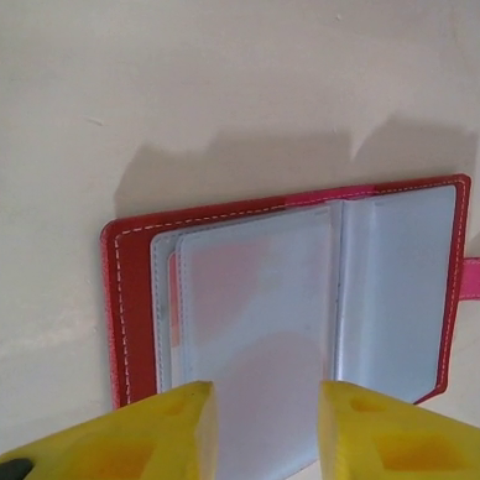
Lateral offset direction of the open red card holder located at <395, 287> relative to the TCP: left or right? Right
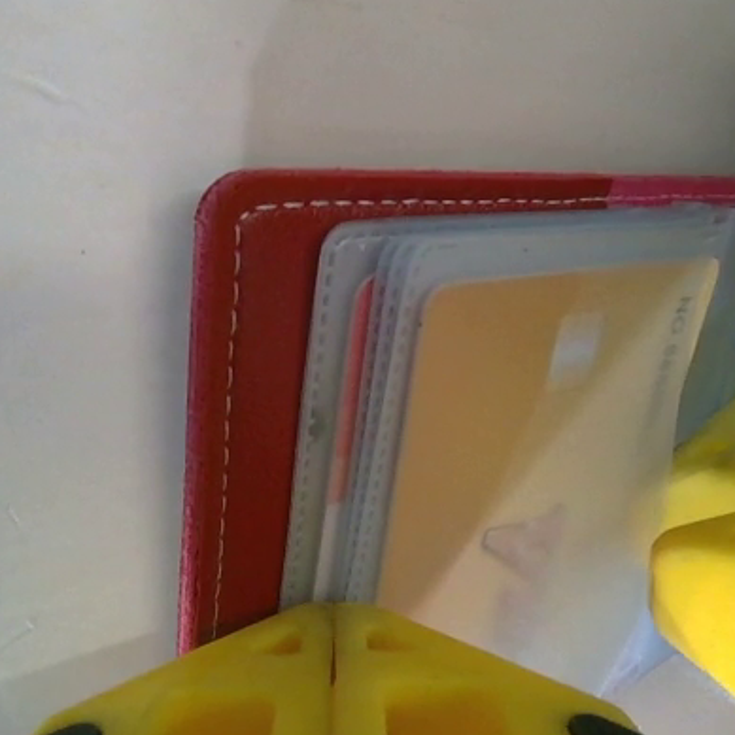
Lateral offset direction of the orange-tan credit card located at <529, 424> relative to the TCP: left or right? Right
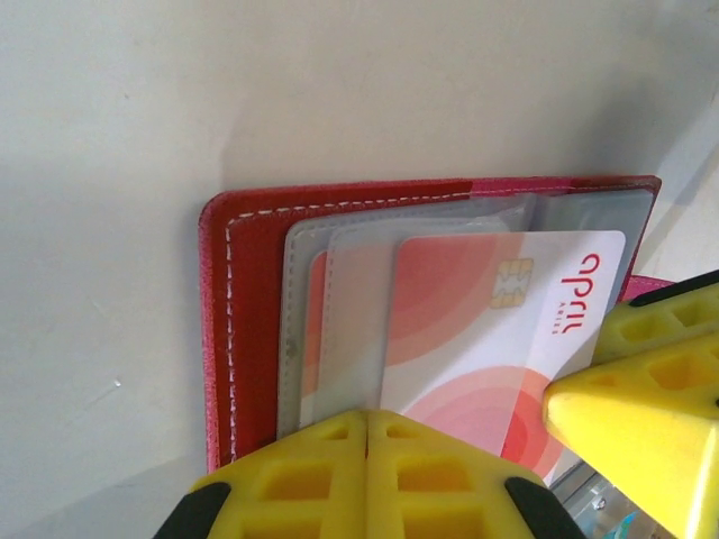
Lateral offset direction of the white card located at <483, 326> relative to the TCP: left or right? Right
